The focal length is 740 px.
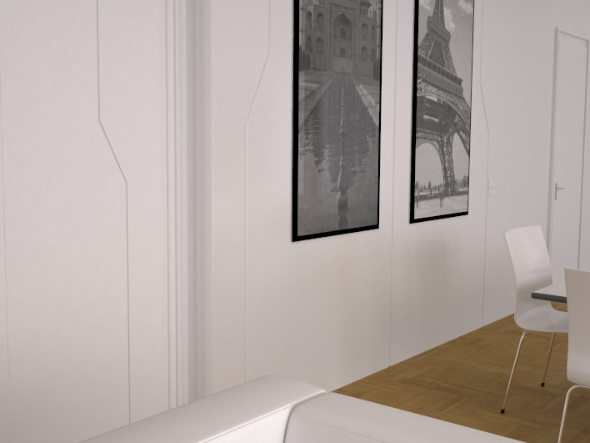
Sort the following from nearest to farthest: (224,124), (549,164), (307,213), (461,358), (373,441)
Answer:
(373,441), (224,124), (307,213), (461,358), (549,164)

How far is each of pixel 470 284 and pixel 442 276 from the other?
17.5 inches

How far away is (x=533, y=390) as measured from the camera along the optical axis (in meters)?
4.15

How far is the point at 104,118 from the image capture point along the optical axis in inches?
121

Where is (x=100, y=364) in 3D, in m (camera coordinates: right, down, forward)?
(-0.81, 0.60, 3.15)

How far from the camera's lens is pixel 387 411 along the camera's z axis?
4.87ft

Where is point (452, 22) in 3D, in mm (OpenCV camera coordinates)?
(1047, -1322, 4835)

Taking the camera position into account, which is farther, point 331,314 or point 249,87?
point 331,314

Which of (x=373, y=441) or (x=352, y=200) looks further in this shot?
(x=352, y=200)

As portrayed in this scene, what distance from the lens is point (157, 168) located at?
10.8 ft

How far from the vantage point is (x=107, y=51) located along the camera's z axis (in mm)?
3046

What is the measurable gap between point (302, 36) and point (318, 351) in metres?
1.67

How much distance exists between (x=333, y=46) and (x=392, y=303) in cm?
163

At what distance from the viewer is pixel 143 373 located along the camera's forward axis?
3.32 meters

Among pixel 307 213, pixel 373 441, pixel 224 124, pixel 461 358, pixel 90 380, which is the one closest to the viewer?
pixel 373 441

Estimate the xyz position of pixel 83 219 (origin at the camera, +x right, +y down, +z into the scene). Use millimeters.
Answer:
(-851, -7, 3029)

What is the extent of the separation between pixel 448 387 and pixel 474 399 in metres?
0.22

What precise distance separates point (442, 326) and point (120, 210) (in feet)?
8.92

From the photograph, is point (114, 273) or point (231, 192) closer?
point (114, 273)

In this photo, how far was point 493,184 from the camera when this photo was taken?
18.1ft

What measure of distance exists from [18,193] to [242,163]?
3.39 ft

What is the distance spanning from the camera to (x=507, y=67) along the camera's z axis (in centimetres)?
556

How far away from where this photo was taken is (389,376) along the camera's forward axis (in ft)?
14.4
